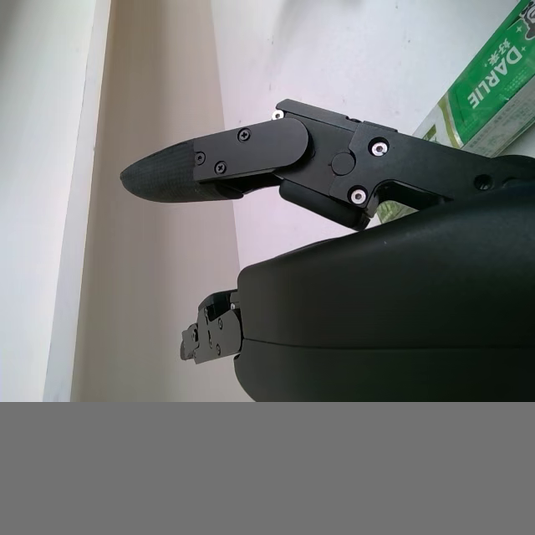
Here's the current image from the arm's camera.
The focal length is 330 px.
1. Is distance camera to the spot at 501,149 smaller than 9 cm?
no
